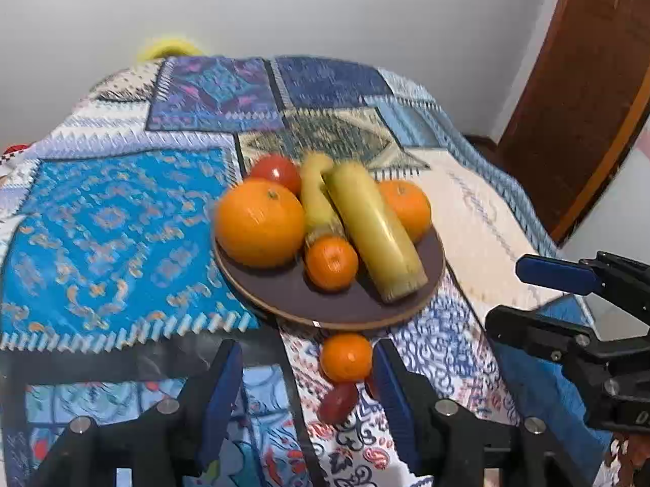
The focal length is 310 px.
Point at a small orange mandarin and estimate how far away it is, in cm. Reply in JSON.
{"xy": [346, 358], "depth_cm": 18.2}
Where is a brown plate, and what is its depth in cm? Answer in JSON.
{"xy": [281, 291], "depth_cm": 21.8}
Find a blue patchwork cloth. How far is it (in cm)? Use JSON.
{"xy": [219, 94], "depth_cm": 42.5}
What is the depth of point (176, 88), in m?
0.388
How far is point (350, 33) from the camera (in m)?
1.090
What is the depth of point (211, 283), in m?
0.214
